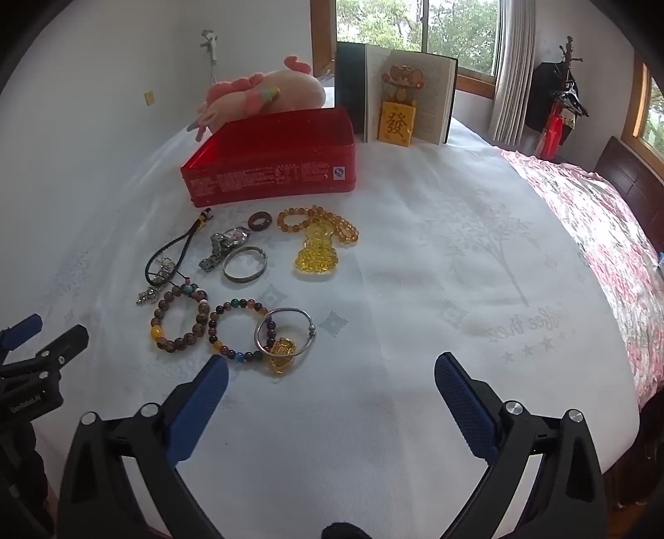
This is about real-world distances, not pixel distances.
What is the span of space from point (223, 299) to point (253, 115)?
406 millimetres

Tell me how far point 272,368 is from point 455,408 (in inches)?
5.59

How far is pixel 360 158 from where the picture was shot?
403mm

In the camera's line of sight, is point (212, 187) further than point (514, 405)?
Yes

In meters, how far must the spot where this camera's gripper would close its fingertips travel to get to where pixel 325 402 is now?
0.065

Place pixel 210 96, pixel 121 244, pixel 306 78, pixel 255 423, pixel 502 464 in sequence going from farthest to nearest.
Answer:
pixel 306 78 > pixel 210 96 > pixel 121 244 > pixel 255 423 > pixel 502 464

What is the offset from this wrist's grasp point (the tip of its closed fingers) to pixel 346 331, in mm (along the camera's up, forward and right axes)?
(-3, 76, 11)

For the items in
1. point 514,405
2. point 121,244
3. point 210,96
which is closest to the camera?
point 514,405

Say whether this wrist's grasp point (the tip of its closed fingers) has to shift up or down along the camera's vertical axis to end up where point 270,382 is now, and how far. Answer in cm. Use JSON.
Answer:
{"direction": "down", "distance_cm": 4.0}

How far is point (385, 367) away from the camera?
0.184m

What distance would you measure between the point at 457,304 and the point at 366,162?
29.0 centimetres

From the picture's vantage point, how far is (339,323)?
0.691 feet

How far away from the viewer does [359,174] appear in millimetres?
362

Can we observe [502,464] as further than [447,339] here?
No

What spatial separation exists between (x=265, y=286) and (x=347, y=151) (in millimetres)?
194

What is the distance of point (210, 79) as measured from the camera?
123.5 cm

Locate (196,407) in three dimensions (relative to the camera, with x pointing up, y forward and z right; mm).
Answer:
(-44, 74, -48)

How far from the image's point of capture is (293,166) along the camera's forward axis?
301mm

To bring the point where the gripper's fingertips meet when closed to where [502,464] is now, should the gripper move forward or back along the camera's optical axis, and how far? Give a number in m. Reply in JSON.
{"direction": "back", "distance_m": 0.088}

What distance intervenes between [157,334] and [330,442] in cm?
18.4

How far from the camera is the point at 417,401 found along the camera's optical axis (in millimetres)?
165

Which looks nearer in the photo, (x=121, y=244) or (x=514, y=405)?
(x=514, y=405)

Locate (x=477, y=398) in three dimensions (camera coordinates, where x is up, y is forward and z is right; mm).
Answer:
(-40, 71, 50)

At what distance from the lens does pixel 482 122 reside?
1.562 metres

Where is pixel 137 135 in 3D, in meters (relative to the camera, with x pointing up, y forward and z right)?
(0.852, 0.963, -1.124)

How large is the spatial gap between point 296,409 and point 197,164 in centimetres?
38.3

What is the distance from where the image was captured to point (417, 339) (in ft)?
0.643
